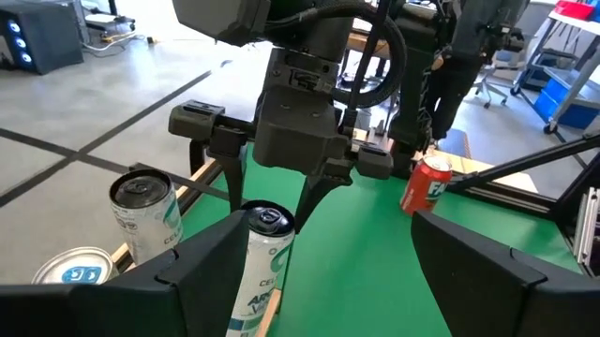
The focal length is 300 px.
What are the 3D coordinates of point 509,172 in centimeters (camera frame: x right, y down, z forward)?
(45.4, 0.3, 66.1)

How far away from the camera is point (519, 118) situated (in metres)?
3.421

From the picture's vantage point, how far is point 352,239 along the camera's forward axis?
54.4 cm

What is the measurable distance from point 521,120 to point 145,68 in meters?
4.064

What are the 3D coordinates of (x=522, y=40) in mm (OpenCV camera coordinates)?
(1178, -701, 1608)

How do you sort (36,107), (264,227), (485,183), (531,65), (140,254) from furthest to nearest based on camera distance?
(531,65) > (36,107) > (485,183) > (140,254) > (264,227)

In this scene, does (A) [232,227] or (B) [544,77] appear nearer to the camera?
(A) [232,227]

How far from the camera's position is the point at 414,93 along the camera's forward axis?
533mm

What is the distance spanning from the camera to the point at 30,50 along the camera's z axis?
2.471 meters

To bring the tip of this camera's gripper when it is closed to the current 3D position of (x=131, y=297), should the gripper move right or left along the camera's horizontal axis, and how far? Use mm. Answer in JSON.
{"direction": "left", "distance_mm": 36}

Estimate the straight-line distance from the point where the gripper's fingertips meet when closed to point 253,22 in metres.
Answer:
0.124

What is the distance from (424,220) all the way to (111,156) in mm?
2143

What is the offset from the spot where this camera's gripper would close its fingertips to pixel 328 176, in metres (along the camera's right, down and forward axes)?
(0.012, -0.015, 0.154)

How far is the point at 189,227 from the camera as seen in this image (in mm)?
505

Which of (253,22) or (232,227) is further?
(253,22)

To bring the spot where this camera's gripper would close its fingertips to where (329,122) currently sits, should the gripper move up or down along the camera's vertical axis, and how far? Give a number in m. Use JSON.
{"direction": "up", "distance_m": 0.052}

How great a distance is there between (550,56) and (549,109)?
2.323 feet

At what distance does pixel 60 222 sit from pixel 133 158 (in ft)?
1.810

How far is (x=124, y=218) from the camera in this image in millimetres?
283

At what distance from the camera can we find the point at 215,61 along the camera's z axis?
3.451m

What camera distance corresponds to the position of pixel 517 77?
151.71 inches

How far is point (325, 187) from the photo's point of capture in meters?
0.269

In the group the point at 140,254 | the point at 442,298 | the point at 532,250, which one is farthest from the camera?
the point at 532,250

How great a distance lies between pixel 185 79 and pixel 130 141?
1.176 meters

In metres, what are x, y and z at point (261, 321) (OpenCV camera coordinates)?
(-0.045, 0.163, 0.328)

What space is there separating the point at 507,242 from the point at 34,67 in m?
3.492

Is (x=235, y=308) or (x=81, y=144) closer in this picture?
(x=235, y=308)
